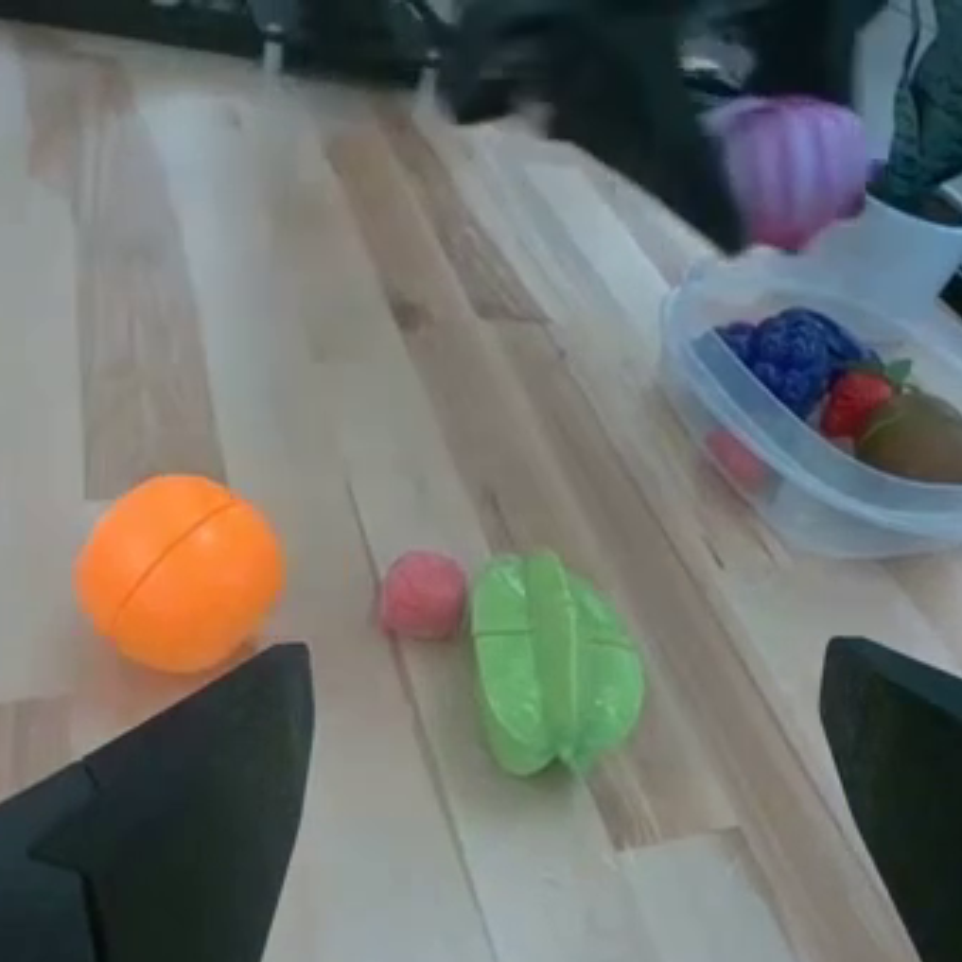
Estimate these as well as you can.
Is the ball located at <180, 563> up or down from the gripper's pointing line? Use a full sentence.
In the gripper frame, pointing straight at the ball located at <180, 563> requires the gripper to move down.
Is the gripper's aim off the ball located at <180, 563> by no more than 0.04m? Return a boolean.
False
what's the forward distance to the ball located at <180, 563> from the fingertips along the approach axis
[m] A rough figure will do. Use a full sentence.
The forward offset of the ball located at <180, 563> from the gripper's fingertips along the approach axis is 0.12m.
